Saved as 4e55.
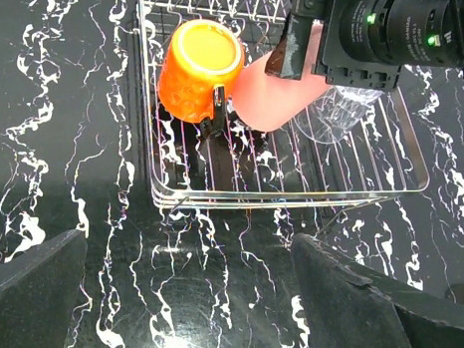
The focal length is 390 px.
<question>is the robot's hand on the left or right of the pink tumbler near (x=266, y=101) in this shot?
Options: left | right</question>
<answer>left</answer>
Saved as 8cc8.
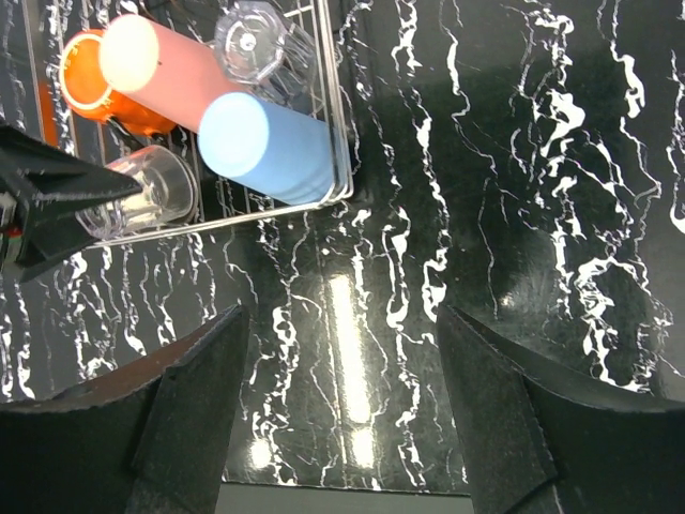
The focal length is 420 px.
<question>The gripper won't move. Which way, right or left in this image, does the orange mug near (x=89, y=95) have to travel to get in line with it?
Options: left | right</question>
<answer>right</answer>
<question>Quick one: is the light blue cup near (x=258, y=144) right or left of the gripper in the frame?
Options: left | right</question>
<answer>left</answer>
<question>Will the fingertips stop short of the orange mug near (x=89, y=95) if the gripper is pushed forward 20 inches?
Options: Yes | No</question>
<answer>No</answer>
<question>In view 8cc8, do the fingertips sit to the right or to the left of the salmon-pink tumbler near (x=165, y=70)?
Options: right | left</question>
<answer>right</answer>
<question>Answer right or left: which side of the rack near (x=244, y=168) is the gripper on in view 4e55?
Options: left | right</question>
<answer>left</answer>
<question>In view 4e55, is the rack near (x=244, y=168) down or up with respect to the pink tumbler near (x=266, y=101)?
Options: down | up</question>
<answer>down</answer>
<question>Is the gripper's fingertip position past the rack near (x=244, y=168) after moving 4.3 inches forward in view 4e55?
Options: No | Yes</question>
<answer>No</answer>
